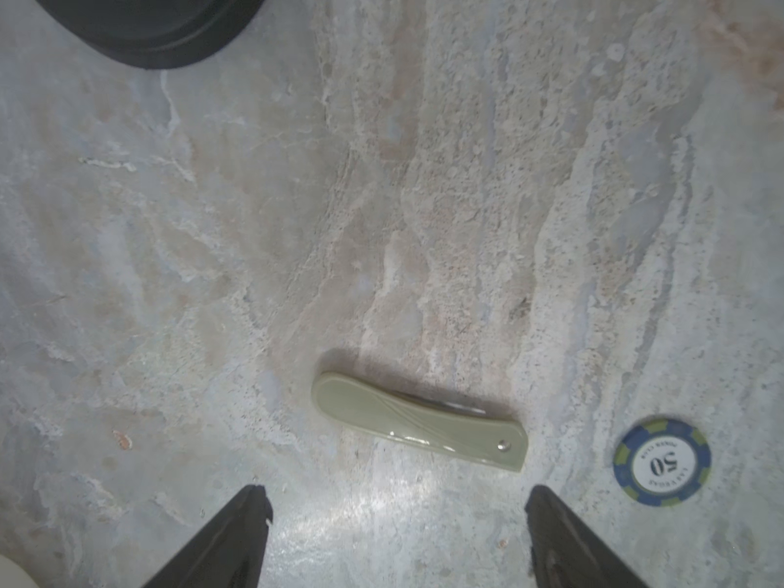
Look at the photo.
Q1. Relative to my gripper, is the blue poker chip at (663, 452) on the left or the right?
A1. Right.

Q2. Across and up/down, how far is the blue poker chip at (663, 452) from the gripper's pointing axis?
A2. Right: 123 millimeters and down: 34 millimeters.

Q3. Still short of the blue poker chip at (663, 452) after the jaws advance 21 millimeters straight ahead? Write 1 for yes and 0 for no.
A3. 1

